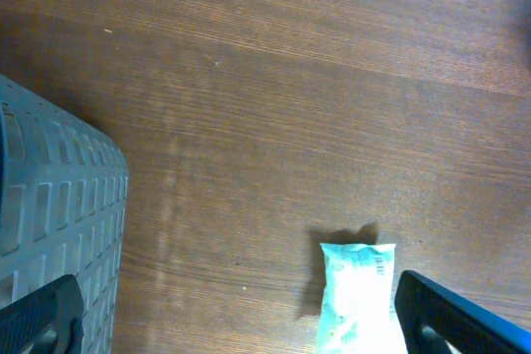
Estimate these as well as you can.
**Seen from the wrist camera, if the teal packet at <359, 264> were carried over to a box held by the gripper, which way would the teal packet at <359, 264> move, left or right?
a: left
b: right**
a: left

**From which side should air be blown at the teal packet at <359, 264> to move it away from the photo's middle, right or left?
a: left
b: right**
a: left

